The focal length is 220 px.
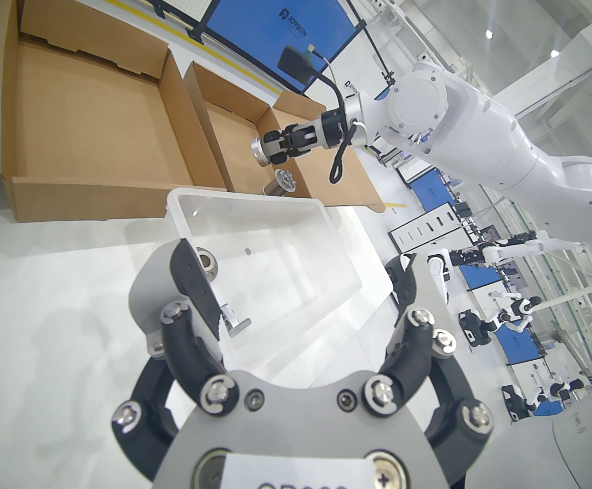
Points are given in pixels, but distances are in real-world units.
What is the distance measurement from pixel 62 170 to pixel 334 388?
36.5 centimetres

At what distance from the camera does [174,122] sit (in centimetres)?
38.2

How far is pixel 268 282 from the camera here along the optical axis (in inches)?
16.00

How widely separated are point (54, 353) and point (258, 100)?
596mm

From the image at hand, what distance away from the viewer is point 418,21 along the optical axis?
310.2 centimetres

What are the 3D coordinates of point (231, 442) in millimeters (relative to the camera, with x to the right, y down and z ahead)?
(-15, 48, 52)

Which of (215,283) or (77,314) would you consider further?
(215,283)

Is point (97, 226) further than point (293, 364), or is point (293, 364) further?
point (293, 364)

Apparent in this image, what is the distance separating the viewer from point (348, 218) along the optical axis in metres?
0.78

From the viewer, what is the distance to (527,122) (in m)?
2.86

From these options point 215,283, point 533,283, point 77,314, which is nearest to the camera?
point 77,314

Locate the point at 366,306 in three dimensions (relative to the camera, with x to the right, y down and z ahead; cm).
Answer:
(19.7, 16.4, 59.2)

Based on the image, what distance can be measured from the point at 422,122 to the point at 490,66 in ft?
14.96

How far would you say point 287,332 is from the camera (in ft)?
1.23

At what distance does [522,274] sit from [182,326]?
4948 mm

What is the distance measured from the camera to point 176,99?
0.38 meters

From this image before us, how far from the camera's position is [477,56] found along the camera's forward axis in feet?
9.77

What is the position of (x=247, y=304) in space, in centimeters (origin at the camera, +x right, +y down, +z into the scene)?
(-7.2, 9.3, 35.5)

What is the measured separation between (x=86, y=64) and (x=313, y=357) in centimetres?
62.9

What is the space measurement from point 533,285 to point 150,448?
4.98 m

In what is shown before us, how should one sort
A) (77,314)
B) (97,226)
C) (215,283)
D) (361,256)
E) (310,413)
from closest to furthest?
(310,413) → (77,314) → (97,226) → (215,283) → (361,256)

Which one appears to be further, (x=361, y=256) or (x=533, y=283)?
(x=533, y=283)

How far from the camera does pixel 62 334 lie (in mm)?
195
